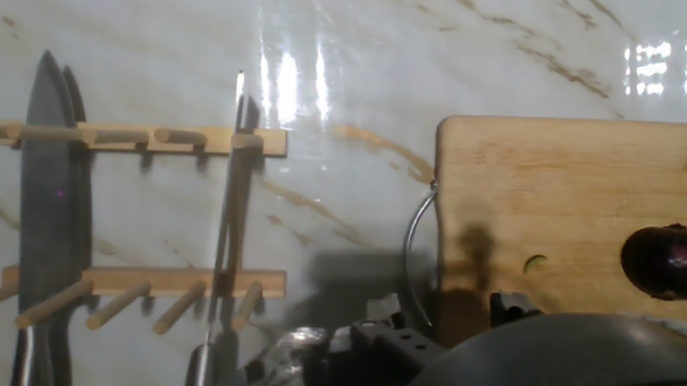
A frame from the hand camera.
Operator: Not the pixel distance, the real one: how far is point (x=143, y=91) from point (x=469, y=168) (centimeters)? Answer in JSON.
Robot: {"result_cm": 26.4}
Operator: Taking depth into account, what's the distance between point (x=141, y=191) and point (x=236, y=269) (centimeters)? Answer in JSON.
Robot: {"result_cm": 9.7}
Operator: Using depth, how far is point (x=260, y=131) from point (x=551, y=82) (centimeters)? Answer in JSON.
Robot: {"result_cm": 24.3}
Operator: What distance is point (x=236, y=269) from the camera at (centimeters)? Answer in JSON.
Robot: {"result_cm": 41.8}
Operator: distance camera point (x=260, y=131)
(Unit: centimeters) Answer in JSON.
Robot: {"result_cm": 39.8}
